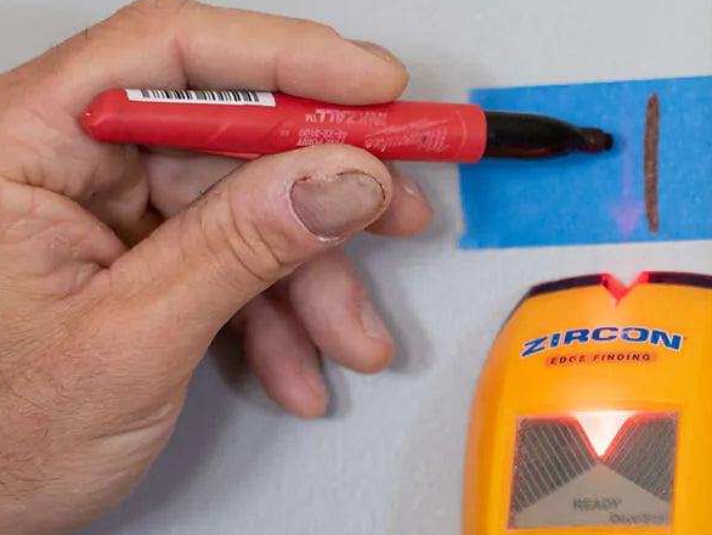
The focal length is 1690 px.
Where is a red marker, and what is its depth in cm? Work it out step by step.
Location: (327, 125)
Opposite edges: (83, 114), (608, 140)
Size in the image = sqrt((608 - 83)^2 + (140 - 114)^2) = 526 px
Actual size: about 12.9 cm
Distance = focal length * actual size / size in the image = 1690 * 12.9 / 526 = 41.4 cm
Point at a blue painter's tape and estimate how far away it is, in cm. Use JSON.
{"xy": [698, 165], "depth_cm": 41.6}
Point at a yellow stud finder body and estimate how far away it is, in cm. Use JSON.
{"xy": [625, 463], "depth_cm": 37.6}
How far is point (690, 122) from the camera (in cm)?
41.6
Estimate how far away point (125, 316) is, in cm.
42.6
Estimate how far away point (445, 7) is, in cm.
44.5
